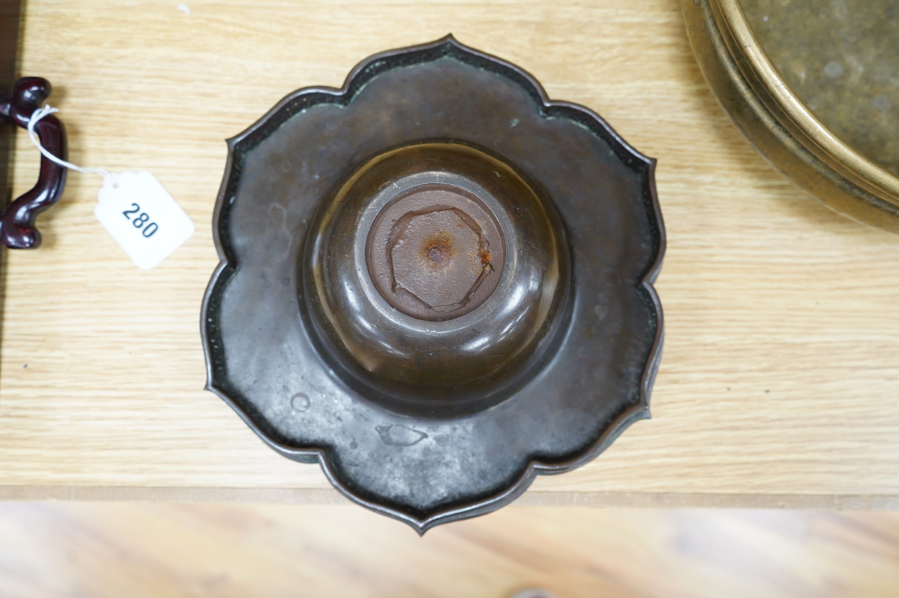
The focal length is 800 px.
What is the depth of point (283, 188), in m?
0.330
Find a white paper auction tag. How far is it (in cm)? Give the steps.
Position in the image: (142, 217)
Edge pixels: (104, 176), (173, 250)
Size in pixels = √((173 - 104)² + (250 - 176)²) = 101 px
Real size ≈ 4.7 cm
Distance = focal length × real size / size in pixels = 800 × 4.7 / 101 = 37.2 cm
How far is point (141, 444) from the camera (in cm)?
37.0
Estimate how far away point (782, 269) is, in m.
0.377
